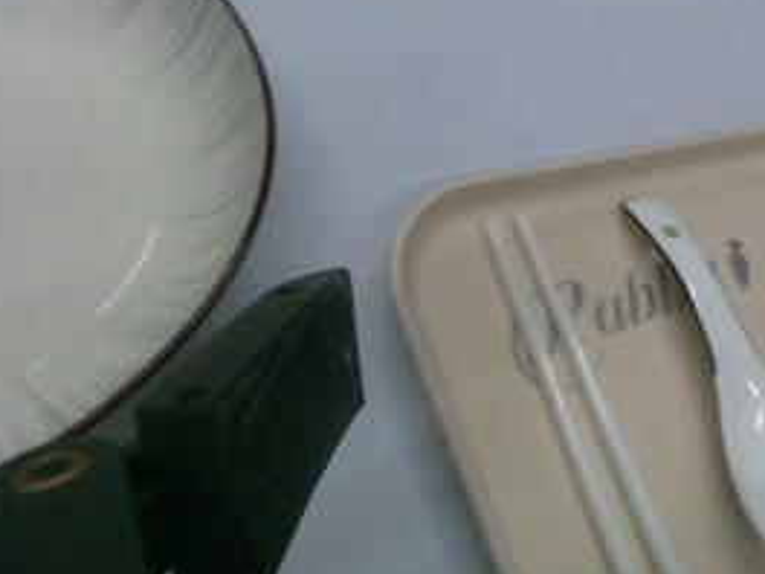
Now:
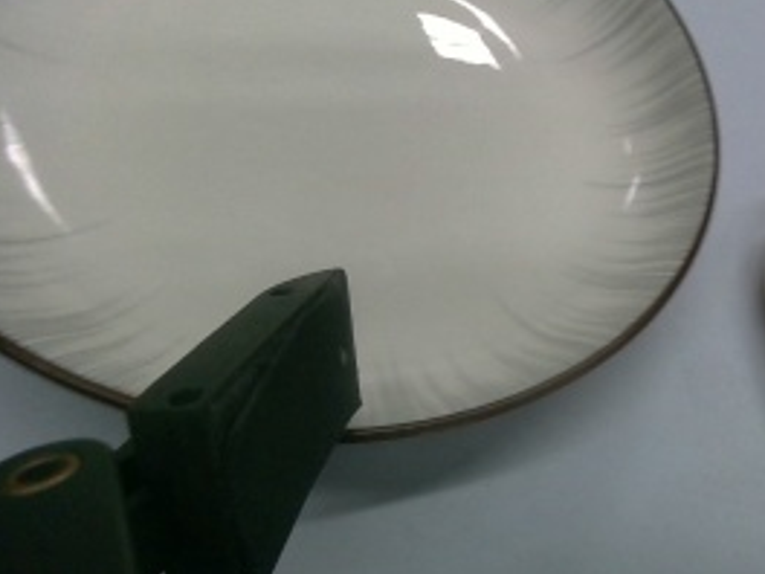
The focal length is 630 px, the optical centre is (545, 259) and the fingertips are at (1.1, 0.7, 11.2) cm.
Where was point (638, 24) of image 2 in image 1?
[204, 32]
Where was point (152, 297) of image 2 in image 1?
out of view
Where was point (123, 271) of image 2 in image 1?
out of view
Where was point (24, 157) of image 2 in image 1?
out of view
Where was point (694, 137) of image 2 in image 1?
[253, 151]
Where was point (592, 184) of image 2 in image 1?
[161, 217]
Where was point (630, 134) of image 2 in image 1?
[205, 157]
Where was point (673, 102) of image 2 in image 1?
[240, 115]
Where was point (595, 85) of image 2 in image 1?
[168, 107]
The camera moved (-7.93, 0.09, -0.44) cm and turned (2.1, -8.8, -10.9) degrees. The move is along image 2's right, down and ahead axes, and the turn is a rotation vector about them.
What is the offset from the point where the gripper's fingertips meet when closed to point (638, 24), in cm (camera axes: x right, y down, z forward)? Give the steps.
Match in image 1: (204, 32)
Lens distortion: small
With the camera's turn undone = (204, 32) rotated by (-2.1, 8.8, 10.9) degrees = (365, 24)
Disparity in x = 365 − 638 = -273 px
Pixels from centre = 365 − 545 = -180 px
Depth = (focal length × move right − pixels from centre × move ahead) / disparity = (630 × (-7.93) − (-180) × (-0.44)) / (-273) = (-4995.9 − 79.2) / (-273) = -5075.1 / (-273) = 18.6 cm
Right of the camera = (x − centre x) × depth / focal length = (638 − 545) × 18.6 / 630 = 2.7 cm
Down from the camera = (y − centre y) × depth / focal length = (24 − 259) × 18.6 / 630 = -6.9 cm
Offset = (right, down, depth) − fingertips = (2.7, -6.9, 18.6) − (1.1, 0.7, 11.2) = (1.6, -7.6, 7.4) cm
Between the fingers? no
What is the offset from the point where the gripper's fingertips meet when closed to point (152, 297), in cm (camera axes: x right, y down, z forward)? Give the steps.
Match in image 1: out of view, so can't triangulate
Estimated depth ≈ 12.1 cm
Right of the camera = (x − centre x) × depth / focal length = (152 − 545) × 12.1 / 630 = -7.5 cm
Down from the camera = (y − centre y) × depth / focal length = (297 − 259) × 12.1 / 630 = 0.7 cm
Offset = (right, down, depth) − fingertips = (-7.5, 0.7, 12.1) − (1.1, 0.7, 11.2) = (-8.6, 0.0, 0.9) cm
Between the fingers? no
